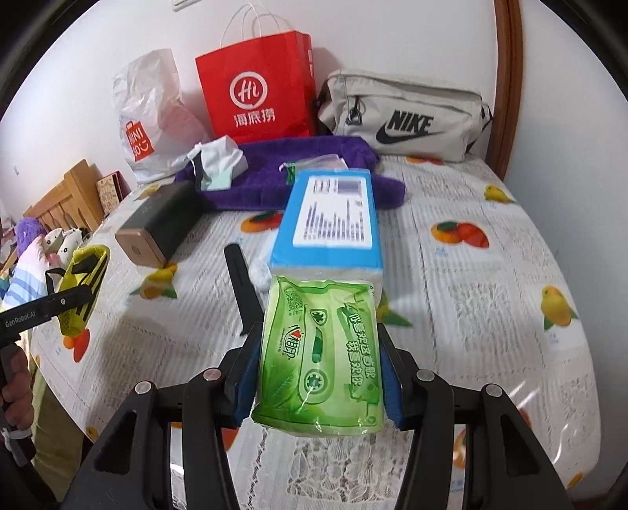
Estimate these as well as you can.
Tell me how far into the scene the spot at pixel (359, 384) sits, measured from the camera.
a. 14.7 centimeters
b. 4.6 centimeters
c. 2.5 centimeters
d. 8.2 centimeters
d
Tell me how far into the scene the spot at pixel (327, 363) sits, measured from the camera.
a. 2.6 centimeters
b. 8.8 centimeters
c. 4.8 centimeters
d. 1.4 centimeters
b
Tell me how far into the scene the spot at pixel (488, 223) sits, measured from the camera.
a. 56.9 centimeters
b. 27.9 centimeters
b
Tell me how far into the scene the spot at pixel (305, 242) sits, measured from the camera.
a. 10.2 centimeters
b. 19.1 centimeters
b
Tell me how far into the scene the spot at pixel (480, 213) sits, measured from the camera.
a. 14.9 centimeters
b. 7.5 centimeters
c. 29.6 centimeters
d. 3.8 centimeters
c
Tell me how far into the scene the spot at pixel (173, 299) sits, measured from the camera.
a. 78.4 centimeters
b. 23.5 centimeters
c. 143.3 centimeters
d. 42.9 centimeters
b
